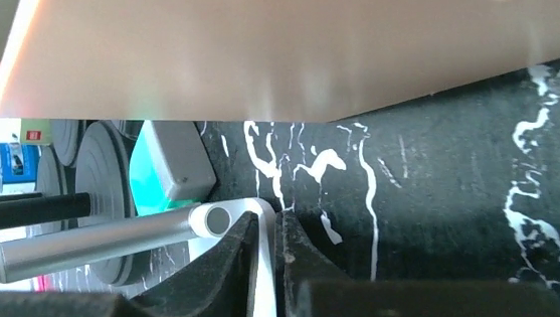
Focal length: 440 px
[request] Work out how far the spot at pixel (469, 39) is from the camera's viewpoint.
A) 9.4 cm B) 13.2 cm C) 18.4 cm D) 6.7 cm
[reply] D
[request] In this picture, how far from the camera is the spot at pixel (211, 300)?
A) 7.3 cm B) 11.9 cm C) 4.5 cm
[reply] A
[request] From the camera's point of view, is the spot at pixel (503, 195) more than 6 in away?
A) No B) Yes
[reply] A
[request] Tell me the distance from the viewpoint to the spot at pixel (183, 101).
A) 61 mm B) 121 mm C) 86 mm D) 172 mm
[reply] C
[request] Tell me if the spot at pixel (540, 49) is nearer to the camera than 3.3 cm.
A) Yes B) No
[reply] B
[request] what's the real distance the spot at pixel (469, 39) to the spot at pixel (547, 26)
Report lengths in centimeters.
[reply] 1.1 cm
